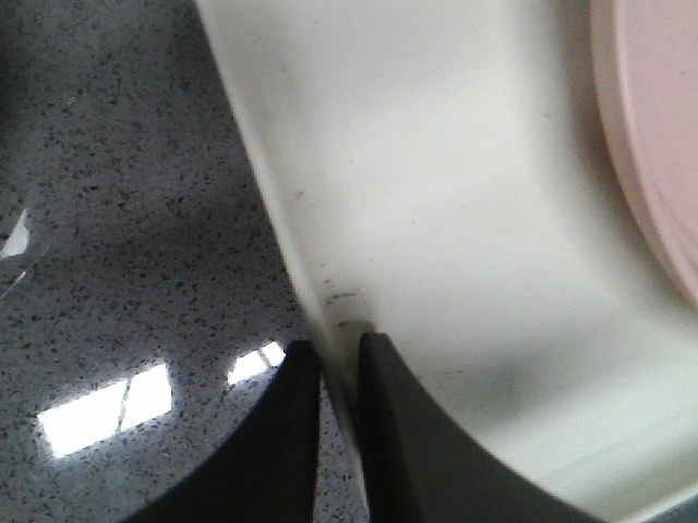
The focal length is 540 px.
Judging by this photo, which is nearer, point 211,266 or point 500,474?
point 500,474

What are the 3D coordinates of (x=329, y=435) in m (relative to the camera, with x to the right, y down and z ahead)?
(-0.004, 0.093, 0.254)

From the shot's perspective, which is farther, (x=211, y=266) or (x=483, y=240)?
(x=211, y=266)

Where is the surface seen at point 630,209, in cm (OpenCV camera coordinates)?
(8.0, -0.8, 14.7)

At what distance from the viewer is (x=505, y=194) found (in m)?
0.137

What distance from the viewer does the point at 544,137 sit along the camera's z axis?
0.139 meters

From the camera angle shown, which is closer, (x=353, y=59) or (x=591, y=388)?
(x=353, y=59)

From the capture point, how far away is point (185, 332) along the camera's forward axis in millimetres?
231

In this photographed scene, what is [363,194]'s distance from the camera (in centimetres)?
12.9

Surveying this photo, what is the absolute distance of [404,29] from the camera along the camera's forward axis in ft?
0.413

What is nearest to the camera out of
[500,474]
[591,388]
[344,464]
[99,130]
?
[500,474]

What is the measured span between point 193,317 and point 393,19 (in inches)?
6.14

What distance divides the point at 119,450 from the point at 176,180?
0.380 feet

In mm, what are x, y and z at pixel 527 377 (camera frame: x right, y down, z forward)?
(51, 38, 145)

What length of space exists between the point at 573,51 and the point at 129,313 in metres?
0.189

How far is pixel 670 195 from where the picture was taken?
0.483 ft

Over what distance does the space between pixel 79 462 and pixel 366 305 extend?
16.4cm

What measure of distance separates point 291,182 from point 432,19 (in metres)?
0.051

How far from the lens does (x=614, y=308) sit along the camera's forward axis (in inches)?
5.86

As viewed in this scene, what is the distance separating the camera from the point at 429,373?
0.139m

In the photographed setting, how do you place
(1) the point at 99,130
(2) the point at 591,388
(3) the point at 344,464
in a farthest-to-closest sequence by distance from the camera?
1. (3) the point at 344,464
2. (1) the point at 99,130
3. (2) the point at 591,388

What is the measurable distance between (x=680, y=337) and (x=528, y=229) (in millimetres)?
59

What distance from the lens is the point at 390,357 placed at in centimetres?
10.4
